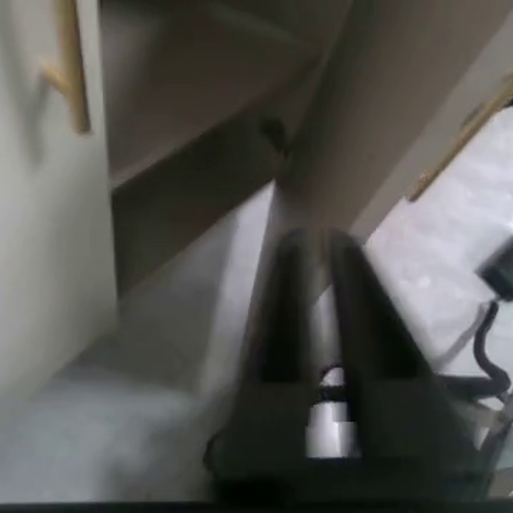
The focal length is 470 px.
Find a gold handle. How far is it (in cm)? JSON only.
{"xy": [64, 76], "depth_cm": 26.4}
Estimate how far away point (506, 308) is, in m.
1.02
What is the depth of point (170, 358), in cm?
79.6
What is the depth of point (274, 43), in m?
0.61
